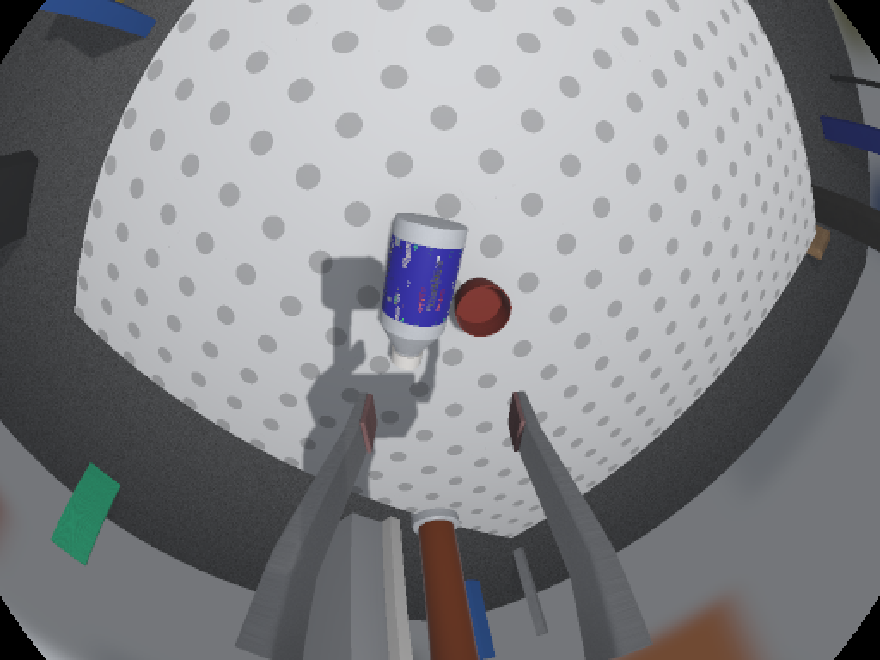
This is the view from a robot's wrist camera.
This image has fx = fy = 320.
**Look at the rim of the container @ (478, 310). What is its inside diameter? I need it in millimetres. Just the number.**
52

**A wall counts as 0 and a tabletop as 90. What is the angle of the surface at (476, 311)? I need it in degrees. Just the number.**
90

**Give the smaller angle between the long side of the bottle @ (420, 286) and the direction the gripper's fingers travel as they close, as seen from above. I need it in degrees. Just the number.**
78

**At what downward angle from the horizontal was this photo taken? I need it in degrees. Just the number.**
60

